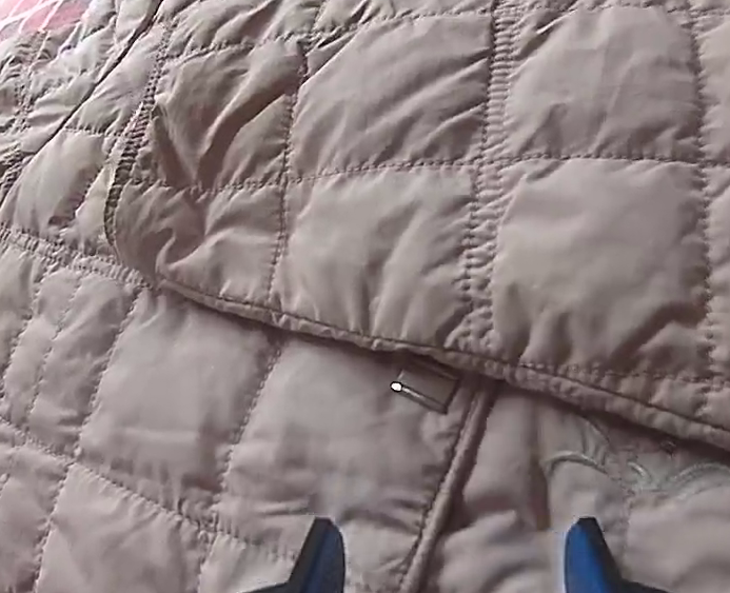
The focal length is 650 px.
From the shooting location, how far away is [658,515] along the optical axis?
11.4 centimetres

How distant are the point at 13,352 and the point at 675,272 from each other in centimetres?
21.2

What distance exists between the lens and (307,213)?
0.169 m

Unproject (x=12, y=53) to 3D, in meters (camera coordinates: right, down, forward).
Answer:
(-0.204, -0.143, 0.313)

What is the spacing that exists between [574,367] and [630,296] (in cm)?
1.8

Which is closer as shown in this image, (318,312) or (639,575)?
(639,575)

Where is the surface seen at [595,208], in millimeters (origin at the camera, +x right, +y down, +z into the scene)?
(48, -20, 131)

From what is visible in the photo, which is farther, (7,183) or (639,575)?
(7,183)

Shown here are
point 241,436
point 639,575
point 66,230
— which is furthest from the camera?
point 66,230

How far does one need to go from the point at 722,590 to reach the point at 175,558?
5.06 inches

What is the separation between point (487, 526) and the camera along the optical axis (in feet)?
0.421

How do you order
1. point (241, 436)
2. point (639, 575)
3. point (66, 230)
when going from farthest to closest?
point (66, 230) > point (241, 436) > point (639, 575)

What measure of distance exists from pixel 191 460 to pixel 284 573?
0.041 metres

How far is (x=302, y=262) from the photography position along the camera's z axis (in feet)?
0.545

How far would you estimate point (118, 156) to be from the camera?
0.222 m

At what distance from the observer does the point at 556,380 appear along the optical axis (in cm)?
12.7

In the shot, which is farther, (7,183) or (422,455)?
(7,183)

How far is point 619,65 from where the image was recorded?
141 mm

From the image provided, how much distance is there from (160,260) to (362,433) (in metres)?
0.088

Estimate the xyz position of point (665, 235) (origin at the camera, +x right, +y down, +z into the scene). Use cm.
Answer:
(6.1, -1.4, 12.3)

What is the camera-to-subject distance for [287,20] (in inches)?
7.82

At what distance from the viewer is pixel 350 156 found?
16.8cm

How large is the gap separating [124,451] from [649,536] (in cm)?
13.9
